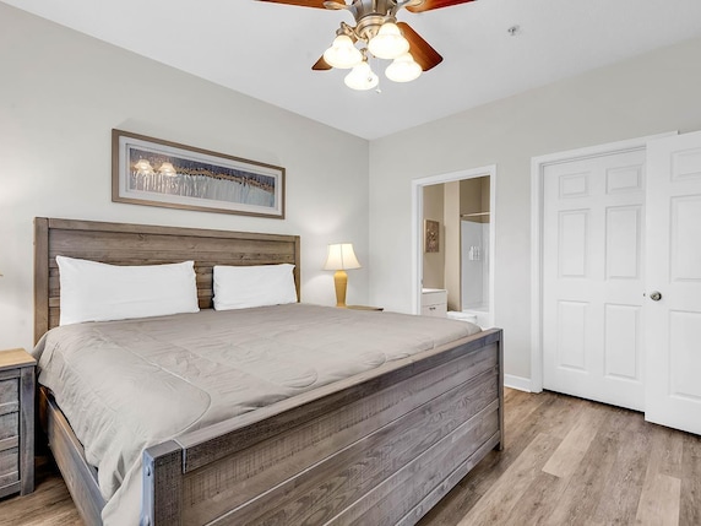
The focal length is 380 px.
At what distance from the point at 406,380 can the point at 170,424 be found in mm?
864

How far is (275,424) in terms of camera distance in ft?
3.32

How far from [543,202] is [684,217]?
1.00 meters

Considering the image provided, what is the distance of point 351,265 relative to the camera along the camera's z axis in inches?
157

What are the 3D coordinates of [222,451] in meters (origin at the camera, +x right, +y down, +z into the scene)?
(-0.30, 0.44, 0.90)

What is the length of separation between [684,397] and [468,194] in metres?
4.03

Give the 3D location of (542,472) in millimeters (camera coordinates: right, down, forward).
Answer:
(1006, 1098, 1987)

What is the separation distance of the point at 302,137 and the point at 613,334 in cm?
331

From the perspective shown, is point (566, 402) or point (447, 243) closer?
point (566, 402)

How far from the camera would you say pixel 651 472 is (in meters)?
1.99

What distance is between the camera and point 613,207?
9.60 ft

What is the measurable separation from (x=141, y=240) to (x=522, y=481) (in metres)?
2.87

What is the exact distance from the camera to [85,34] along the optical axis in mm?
2633

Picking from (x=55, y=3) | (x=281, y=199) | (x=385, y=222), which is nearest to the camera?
(x=55, y=3)

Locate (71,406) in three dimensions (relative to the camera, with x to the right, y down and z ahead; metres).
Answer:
(-1.04, 0.53, 1.45)

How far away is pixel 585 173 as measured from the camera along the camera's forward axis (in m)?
3.06

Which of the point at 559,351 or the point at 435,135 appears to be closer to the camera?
the point at 559,351

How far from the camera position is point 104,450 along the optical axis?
109cm

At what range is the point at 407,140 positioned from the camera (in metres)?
4.30

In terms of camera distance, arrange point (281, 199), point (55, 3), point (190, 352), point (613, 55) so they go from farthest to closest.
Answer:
point (281, 199), point (613, 55), point (55, 3), point (190, 352)

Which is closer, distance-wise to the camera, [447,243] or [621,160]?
[621,160]

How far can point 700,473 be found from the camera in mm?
1960

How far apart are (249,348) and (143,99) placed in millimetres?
2327
